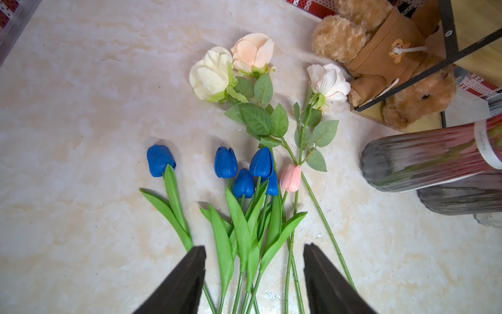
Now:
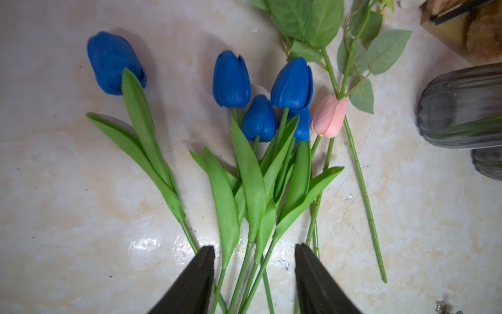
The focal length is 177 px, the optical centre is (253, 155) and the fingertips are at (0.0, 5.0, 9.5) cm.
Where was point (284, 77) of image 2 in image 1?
[255, 159]
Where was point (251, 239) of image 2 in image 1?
[242, 270]
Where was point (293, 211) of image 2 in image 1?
[271, 246]
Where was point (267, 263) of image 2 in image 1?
[257, 292]
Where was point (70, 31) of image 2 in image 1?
[136, 143]
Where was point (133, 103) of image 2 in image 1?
[170, 182]
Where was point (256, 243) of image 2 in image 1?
[246, 276]
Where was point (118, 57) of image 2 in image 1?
[163, 158]
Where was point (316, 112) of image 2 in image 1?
[282, 175]
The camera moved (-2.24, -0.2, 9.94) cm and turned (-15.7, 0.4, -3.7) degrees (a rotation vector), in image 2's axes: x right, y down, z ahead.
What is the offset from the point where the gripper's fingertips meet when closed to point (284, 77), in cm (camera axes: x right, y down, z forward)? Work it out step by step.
Match in image 1: (255, 159)
Lens distortion: small, but non-square pixels can throw off triangulation
Depth by eye ≈ 15.0 cm
Right of the camera ≈ 2.6 cm
Down from the camera ≈ -6.2 cm
From the fingertips = (right, down, depth) - fingertips = (2.6, -6.2, 15.0) - (0.0, 5.0, 9.5) = (2.6, -11.2, 5.5) cm
Between the fingers? no
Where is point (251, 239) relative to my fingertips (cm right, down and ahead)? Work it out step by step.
Match in image 1: (242, 270)
Lens distortion: small, but non-square pixels can throw off triangulation
Depth by eye ≈ 17.3 cm
Right of the camera ≈ -0.2 cm
Down from the camera ≈ 7.8 cm
From the fingertips = (right, down, depth) - fingertips = (-0.2, 7.8, 17.3) - (0.0, 5.0, 9.5) = (-0.2, 2.8, 7.8) cm
Between the fingers? no
